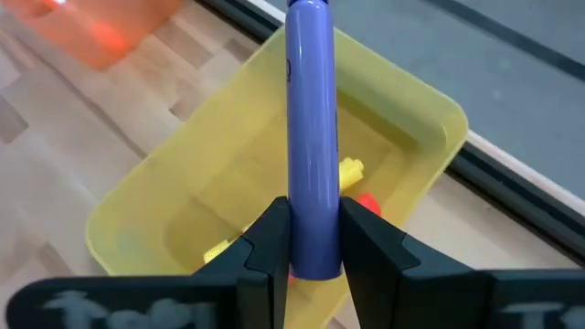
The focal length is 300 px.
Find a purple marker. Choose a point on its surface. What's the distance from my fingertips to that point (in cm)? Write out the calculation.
Where the fingertips would meet: at (320, 212), depth ≈ 10.9 cm
Purple marker: at (310, 137), depth ≈ 9.5 cm
Forward = object depth - fingertip depth = 9.5 - 10.9 = -1.4 cm
Right of the fingertips ≈ -0.4 cm
Down from the fingertips ≈ -2.6 cm
Straight-line distance = √(forward² + right² + down²) = √((-1.4)² + (-0.4)² + (-2.6)²) = 3.0 cm
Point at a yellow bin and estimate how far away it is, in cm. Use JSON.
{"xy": [416, 110], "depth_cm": 18.2}
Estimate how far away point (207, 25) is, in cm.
27.4
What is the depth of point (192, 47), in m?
0.267
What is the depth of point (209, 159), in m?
0.205
